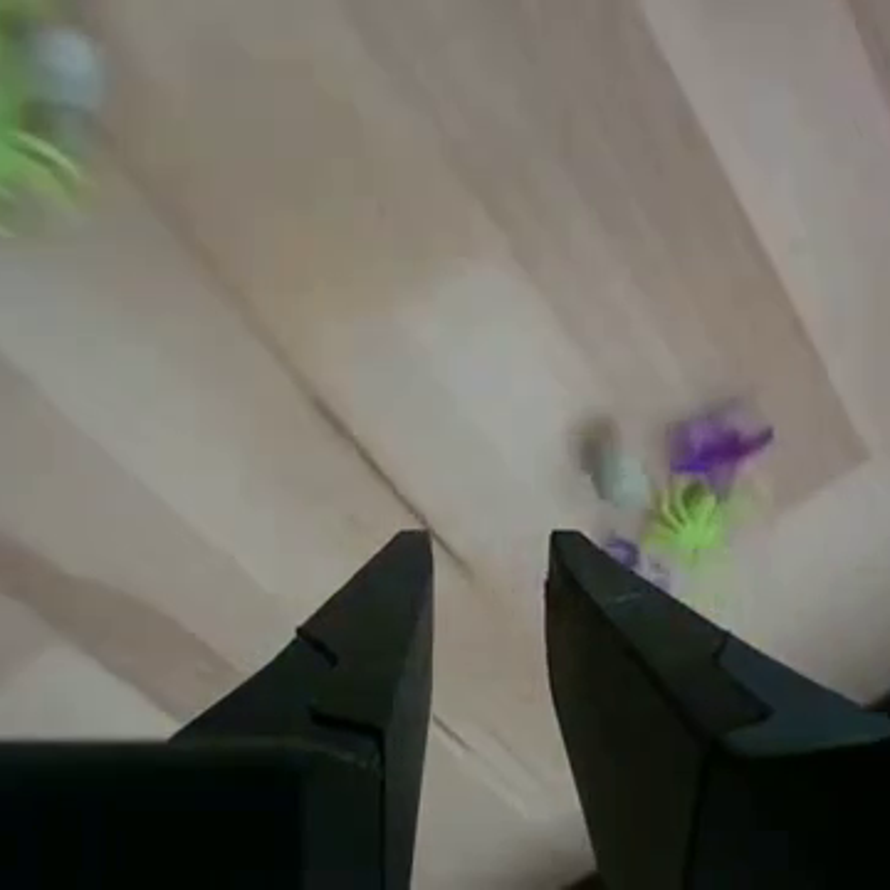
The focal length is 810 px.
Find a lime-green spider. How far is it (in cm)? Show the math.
Position in the image: (688, 530)
Edge pixels: (675, 556), (706, 486)
Span in the image = √((706 − 675)² + (556 − 486)²) = 77 px
Physical span ≈ 1.9 cm
Distance = focal length × physical span ÷ span in the image = 810 × 1.9 ÷ 77 = 20.0 cm
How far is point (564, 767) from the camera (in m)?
0.23
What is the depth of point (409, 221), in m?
0.16
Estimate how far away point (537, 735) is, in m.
0.22
